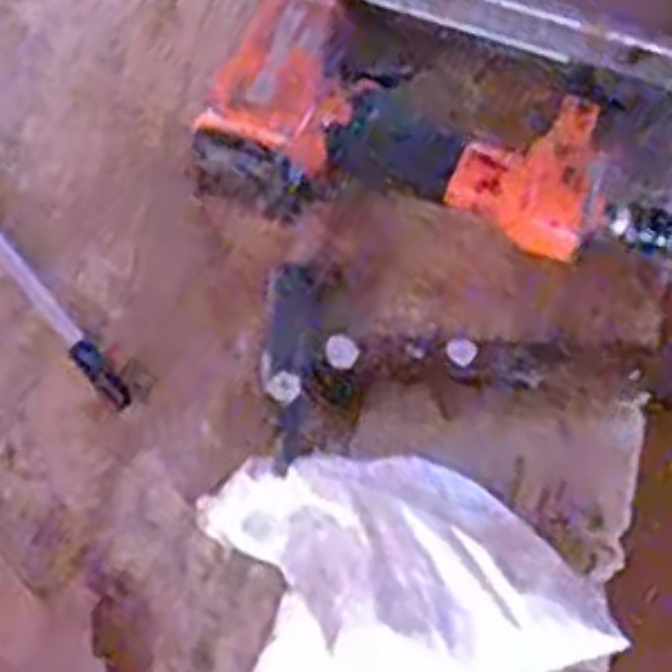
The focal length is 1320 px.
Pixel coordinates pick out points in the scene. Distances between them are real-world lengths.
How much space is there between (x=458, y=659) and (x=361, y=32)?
30.5 cm

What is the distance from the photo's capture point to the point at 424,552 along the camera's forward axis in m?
0.558

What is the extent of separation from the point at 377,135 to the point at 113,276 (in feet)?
0.479

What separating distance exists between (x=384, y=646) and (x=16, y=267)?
258mm

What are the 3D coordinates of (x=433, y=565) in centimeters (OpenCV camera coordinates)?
(4.1, 9.5, 55.7)

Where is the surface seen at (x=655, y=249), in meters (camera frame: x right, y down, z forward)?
(0.154, -0.041, 0.632)

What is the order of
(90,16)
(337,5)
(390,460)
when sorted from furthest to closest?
(90,16), (337,5), (390,460)

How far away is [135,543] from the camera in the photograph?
60.6cm

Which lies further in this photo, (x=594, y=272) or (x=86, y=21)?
(x=86, y=21)

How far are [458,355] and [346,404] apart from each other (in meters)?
0.059

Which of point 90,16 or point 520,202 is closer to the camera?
point 520,202

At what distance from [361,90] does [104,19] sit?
0.176 m

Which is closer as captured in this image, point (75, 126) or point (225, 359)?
point (225, 359)

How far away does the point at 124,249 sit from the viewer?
650mm

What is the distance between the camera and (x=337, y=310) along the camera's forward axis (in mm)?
617

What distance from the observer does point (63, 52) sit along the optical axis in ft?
2.370

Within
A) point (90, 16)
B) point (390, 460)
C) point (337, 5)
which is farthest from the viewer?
point (90, 16)

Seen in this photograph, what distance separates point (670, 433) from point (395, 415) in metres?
0.130

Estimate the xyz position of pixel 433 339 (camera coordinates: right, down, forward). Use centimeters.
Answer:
(4.6, 0.1, 62.3)

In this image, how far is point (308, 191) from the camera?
0.628 metres

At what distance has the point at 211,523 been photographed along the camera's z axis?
1.959 ft

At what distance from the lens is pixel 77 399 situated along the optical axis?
634 millimetres

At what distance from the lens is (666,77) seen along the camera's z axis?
0.667 metres
